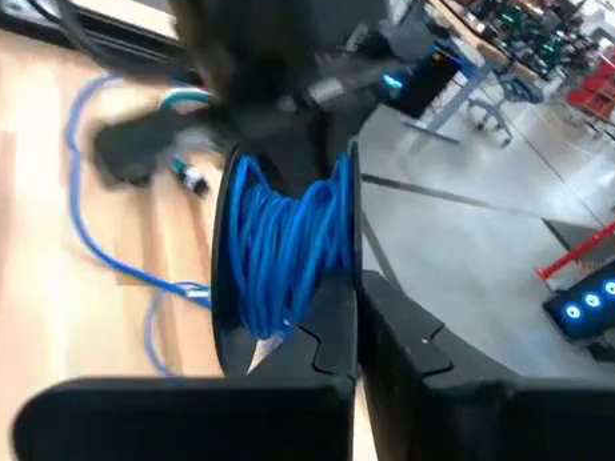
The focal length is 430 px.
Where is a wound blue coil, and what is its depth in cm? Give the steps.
Location: (282, 248)
Endpoints: (227, 245), (351, 245)
Span in pixels = 351 - 227 = 124 px
Real span ~ 3.1 cm
Distance from the camera = focal length * real span / span in pixels = 430 * 3.1 / 124 = 10.8 cm
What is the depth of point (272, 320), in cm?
10.9
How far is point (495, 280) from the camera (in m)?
2.397
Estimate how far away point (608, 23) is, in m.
4.791
